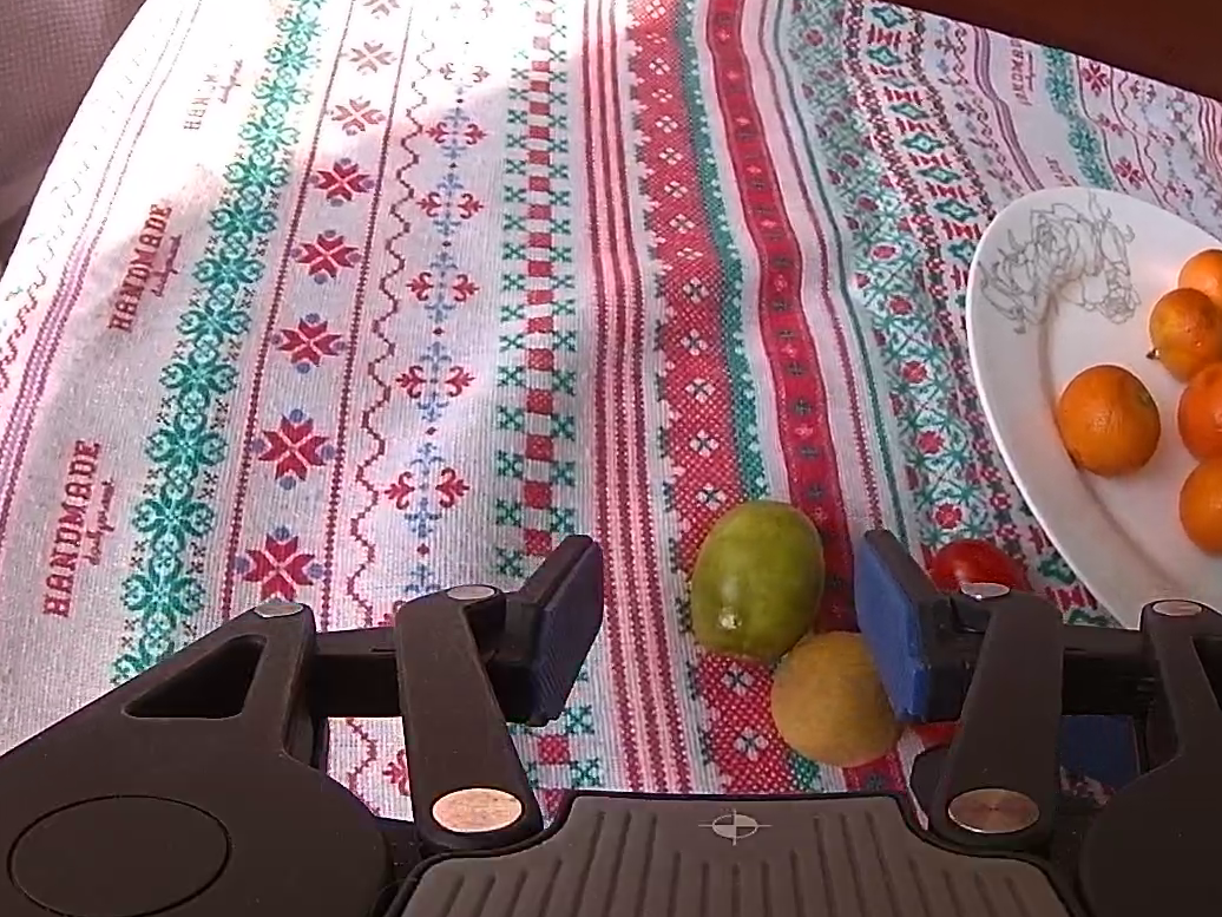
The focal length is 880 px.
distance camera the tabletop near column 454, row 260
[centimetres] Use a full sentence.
In this image, the depth of the tabletop near column 454, row 260 is roughly 22 centimetres.

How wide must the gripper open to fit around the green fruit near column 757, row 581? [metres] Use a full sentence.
The real width of the green fruit near column 757, row 581 is roughly 0.03 metres.

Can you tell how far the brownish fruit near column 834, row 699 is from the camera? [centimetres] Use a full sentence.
From where the picture was taken, the brownish fruit near column 834, row 699 is about 16 centimetres away.

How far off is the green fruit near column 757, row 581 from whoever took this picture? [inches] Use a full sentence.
The green fruit near column 757, row 581 appears at a camera distance of 7 inches.

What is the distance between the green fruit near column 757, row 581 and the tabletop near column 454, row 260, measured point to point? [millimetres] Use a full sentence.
Between the green fruit near column 757, row 581 and the tabletop near column 454, row 260, the distance is 117 millimetres.

